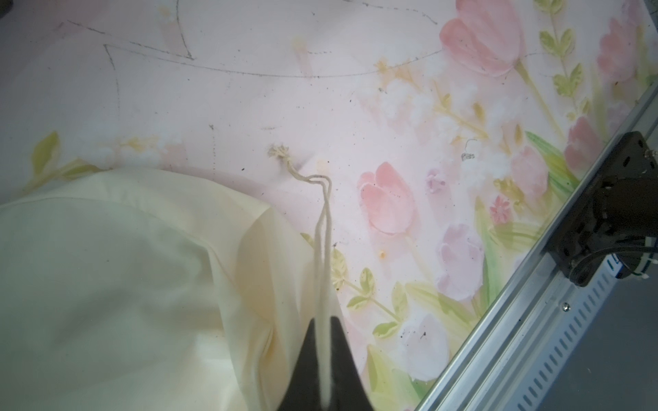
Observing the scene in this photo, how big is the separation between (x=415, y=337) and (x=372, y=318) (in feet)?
0.173

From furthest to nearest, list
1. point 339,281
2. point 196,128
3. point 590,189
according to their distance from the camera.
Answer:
point 590,189, point 339,281, point 196,128

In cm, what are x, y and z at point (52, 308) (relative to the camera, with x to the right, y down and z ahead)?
(-14.6, 5.5, 12.4)

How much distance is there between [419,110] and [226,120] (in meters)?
0.182

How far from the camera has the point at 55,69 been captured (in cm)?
16.0

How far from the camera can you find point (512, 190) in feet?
0.858

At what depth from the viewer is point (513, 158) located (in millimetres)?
261

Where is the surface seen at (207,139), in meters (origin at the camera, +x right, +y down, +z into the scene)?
(-0.094, -0.045, 0.184)

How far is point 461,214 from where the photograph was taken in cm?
24.5

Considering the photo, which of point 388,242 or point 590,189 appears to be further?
point 590,189

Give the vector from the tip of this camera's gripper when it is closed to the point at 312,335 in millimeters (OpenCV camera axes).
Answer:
(-4, -6, -14)

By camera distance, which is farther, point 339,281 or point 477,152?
point 477,152

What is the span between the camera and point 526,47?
0.865 ft

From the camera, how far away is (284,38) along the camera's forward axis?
0.647 feet

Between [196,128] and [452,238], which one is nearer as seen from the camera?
[196,128]

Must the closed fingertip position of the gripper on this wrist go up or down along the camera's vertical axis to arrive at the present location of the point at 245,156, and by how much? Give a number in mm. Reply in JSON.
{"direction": "up", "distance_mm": 84}

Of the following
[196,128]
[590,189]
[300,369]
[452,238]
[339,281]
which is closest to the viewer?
[300,369]

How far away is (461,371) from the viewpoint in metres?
0.245

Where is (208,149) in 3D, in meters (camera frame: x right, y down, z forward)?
(-0.093, -0.038, 0.184)

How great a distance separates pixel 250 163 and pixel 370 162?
0.358ft

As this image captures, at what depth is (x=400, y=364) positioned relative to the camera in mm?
229

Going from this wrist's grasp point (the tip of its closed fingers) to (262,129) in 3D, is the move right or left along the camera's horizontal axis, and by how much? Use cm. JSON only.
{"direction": "left", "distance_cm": 5.3}

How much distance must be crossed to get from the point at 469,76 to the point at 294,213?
0.748ft

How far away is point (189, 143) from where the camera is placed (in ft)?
0.594

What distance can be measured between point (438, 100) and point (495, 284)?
7.86 inches

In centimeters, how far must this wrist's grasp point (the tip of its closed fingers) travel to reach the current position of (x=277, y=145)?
14.5

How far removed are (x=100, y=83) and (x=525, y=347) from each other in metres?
0.465
